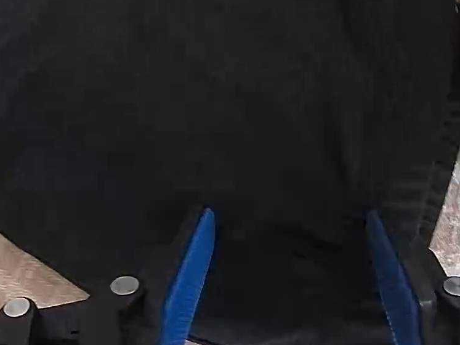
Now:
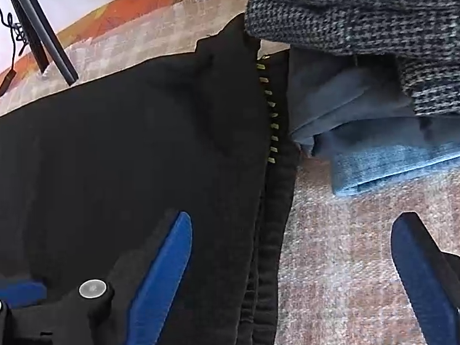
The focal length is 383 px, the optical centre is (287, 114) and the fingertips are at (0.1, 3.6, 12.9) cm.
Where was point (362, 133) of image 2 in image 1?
out of view
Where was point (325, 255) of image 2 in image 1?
out of view
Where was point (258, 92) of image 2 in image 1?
[451, 33]
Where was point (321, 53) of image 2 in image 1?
out of view
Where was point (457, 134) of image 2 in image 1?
out of view
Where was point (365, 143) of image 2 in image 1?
out of view
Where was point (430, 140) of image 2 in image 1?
out of view
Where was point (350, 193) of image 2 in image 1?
out of view
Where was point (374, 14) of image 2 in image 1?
out of view
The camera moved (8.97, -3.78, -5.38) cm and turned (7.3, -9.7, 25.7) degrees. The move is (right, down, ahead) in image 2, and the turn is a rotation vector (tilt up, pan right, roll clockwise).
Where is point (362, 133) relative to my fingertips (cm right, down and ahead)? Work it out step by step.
In image 1: out of view, so can't triangulate
Estimated depth ≈ 15.4 cm
Right of the camera = (x − centre x) × depth / focal length = (362 − 287) × 15.4 / 383 = 3.0 cm
Down from the camera = (y − centre y) × depth / focal length = (133 − 114) × 15.4 / 383 = 0.8 cm
Offset = (right, down, depth) − fingertips = (3.0, 0.8, 15.4) − (0.1, 3.6, 12.9) = (2.9, -2.8, 2.5) cm
Between the fingers? no
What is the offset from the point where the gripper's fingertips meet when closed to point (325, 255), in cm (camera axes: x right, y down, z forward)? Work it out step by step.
In image 1: out of view, so can't triangulate
Estimated depth ≈ 16.6 cm
Right of the camera ≈ 1.8 cm
Down from the camera ≈ 6.5 cm
Offset = (right, down, depth) − fingertips = (1.8, 6.5, 16.6) − (0.1, 3.6, 12.9) = (1.7, 2.9, 3.7) cm
Between the fingers? no
